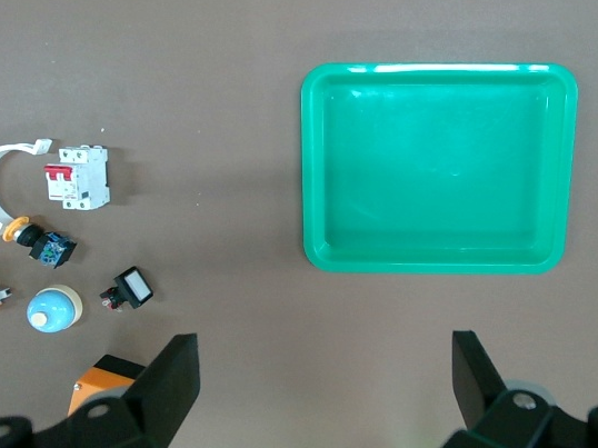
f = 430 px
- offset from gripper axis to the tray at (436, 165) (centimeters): right by 12.1, then up by 3.7
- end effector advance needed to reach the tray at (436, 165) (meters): 0.399
